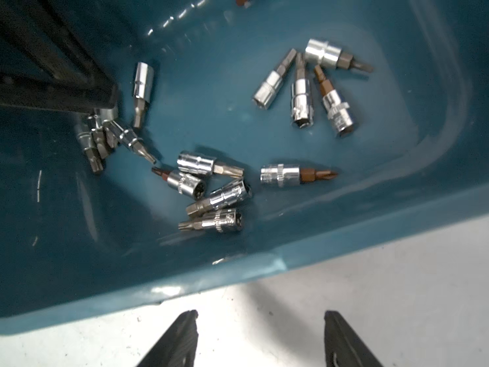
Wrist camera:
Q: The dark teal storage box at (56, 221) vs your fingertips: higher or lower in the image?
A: higher
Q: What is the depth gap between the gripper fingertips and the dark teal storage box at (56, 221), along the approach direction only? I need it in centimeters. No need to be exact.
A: 5 cm
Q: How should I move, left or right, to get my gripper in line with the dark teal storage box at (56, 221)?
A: left
